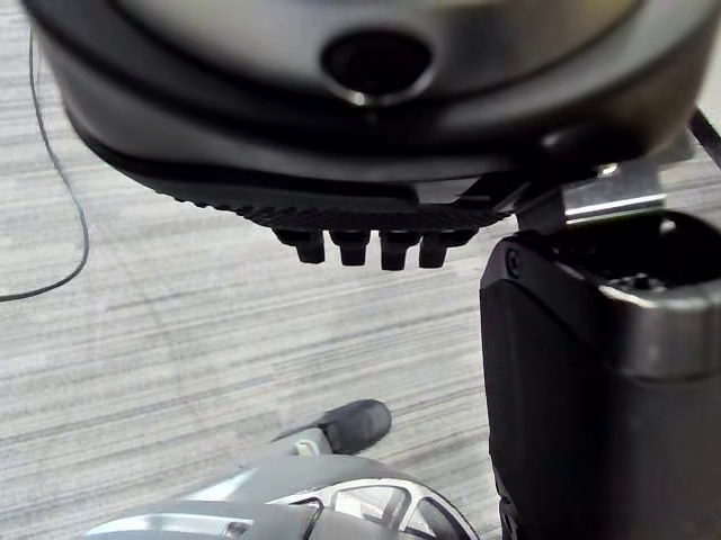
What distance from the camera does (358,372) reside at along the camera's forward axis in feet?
1.98

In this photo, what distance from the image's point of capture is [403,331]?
2.092 feet

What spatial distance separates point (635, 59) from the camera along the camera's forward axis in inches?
1.47

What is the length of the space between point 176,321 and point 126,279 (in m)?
0.12

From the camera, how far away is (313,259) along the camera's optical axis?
14.8cm

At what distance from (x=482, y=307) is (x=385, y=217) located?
3.0cm

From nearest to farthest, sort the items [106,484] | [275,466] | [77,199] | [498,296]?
[498,296] → [275,466] → [106,484] → [77,199]

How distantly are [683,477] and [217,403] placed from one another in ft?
2.04

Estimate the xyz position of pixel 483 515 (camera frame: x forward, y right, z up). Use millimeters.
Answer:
(557, 180, -375)

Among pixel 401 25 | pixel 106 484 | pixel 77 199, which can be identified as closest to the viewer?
pixel 401 25

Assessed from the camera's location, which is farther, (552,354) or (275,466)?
(275,466)

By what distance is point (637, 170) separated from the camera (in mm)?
49

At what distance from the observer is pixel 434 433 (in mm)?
587

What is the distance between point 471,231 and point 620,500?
7.9cm

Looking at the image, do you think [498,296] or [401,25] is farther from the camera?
[498,296]

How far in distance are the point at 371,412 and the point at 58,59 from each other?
543mm

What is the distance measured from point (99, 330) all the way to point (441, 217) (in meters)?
0.70

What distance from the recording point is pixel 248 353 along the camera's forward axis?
1.933 ft

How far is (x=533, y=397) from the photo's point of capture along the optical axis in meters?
0.05

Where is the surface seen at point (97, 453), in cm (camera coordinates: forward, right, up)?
(51.8, -43.2, -25.6)

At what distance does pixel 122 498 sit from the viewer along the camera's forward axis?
505mm

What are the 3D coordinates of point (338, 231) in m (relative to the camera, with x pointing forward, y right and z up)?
(0.095, -0.010, 0.017)

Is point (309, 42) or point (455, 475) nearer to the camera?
point (309, 42)
